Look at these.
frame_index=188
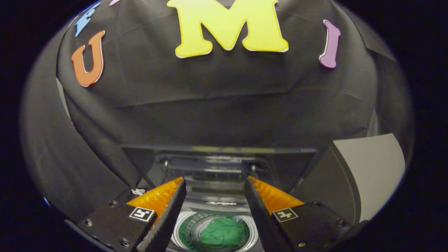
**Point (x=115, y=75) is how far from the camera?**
35.3cm

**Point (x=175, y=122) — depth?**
51.4cm

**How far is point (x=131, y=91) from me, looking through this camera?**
41.0cm

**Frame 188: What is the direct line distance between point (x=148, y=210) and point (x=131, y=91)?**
51.4cm

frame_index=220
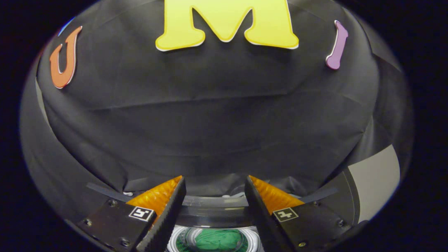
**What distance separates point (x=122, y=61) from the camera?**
23.6cm

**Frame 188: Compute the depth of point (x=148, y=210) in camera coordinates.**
6.4cm

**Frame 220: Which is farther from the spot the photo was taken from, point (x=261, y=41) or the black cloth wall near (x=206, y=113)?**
the black cloth wall near (x=206, y=113)

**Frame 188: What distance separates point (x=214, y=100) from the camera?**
46.1cm

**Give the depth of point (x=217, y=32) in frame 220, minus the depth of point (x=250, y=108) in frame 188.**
-25.1cm

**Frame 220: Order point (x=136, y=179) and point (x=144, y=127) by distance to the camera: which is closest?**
point (x=144, y=127)

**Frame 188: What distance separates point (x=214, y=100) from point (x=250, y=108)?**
13.5cm

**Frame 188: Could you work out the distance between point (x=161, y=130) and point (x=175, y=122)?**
9.5cm

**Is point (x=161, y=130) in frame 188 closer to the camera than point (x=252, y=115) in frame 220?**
nope

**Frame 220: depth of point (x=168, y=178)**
66.5cm

